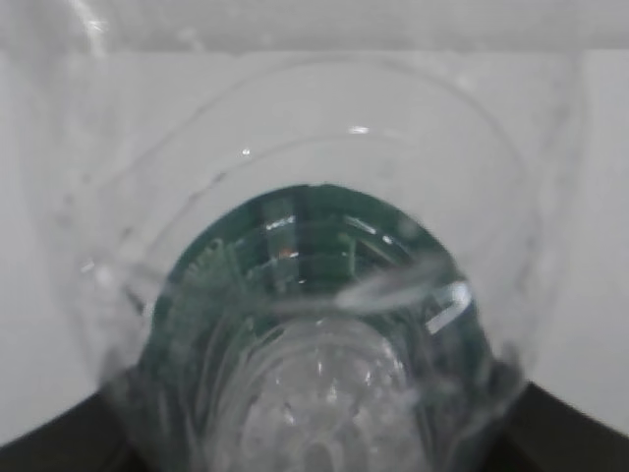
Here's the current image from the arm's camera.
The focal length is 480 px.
Estimate the distance from the camera to the surface at <586, 62>. Roughly is fine.
=> approx. 31 centimeters
How much distance separates the camera from the surface at <571, 193>? Roughly is fine.
=> approx. 23 centimeters
Is the surface at <10, 279> farther from the camera than the surface at <573, 87>? (yes/no)
=> no
